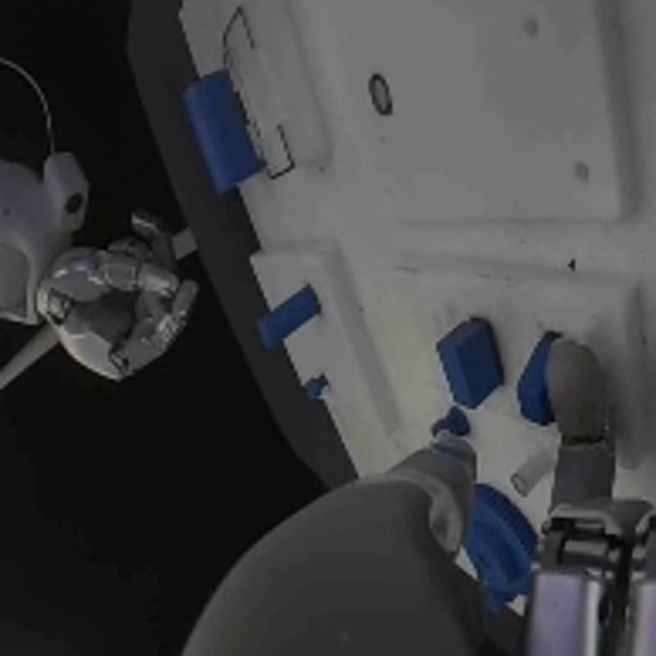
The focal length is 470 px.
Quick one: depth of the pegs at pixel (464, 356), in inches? 6.3 inches
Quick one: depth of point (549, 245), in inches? 5.2 inches
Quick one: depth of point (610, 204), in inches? 3.9 inches
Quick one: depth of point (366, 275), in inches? 10.2 inches
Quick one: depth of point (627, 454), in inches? 4.7 inches
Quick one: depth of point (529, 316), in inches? 5.5 inches
